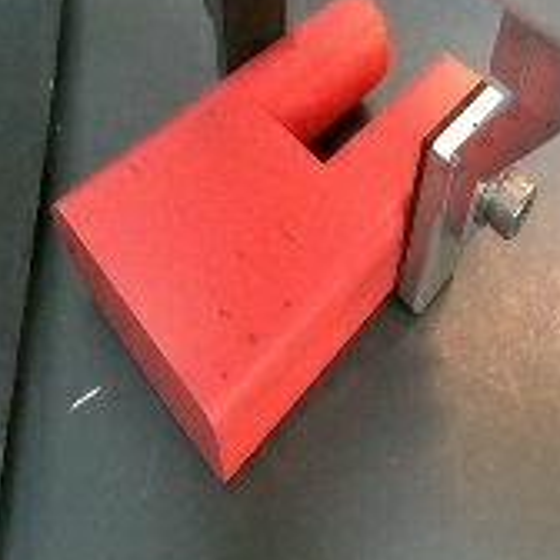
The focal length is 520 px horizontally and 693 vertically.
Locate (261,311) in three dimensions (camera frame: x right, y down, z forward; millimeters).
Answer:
(-4, 5, 104)

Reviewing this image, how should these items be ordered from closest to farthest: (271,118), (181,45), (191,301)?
(191,301), (271,118), (181,45)

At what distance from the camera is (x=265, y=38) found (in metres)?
0.154

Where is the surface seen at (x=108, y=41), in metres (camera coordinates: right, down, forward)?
(-0.061, -0.064, 0.187)

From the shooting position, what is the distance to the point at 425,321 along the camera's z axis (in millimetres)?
133

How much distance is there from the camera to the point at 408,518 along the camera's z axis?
0.110 m

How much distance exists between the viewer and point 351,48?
5.95 inches

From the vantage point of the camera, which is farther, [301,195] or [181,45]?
[181,45]

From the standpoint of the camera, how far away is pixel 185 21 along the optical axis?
194mm

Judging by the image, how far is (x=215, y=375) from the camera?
97mm

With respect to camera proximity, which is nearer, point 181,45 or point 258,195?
point 258,195

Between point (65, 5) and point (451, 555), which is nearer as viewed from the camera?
point (451, 555)

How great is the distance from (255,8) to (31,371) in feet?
0.303

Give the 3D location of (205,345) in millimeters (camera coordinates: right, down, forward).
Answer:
(-14, 9, 100)

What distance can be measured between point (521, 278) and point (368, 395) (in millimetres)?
52

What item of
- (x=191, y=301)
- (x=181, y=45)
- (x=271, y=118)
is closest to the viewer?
(x=191, y=301)

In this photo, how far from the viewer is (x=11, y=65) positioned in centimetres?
15.2

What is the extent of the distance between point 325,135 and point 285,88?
2.7 centimetres

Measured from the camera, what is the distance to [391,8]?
19.9 cm

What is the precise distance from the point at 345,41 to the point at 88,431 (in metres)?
0.104

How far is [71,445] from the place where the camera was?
11.7 centimetres

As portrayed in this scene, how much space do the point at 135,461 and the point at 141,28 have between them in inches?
4.95
